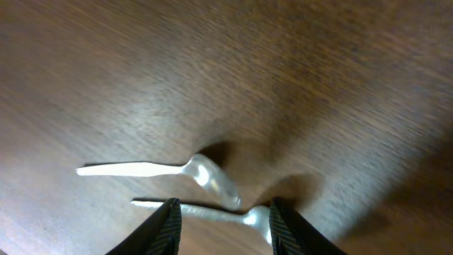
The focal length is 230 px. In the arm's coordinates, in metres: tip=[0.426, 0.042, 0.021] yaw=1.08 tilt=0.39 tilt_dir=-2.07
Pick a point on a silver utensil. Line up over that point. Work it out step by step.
Silver utensil: at (200, 168)
Spot straight below the gripper: (243, 175)
Error right in the image ≈ -0.025 m
Error up in the image ≈ -0.002 m
Image right, in the arm's axes = (cos(yaw), sin(yaw)) = (cos(1.08), sin(1.08)) = (0.471, 0.882)
Image up, in the arm's axes = (-sin(yaw), cos(yaw)) = (-0.882, 0.471)
Move = error right · image right + error up · image up = -0.025 · (0.471, 0.882) + (-0.002) · (-0.882, 0.471) = (-0.010, -0.023) m
Goal = tip + move = (0.426, 0.042) + (-0.010, -0.023) = (0.416, 0.019) m
Distance to move = √((-0.010)² + (-0.023)²) = 0.025 m
Lined up to begin with (within 0.02 m)? 0.025 ≥ 0.02, so no
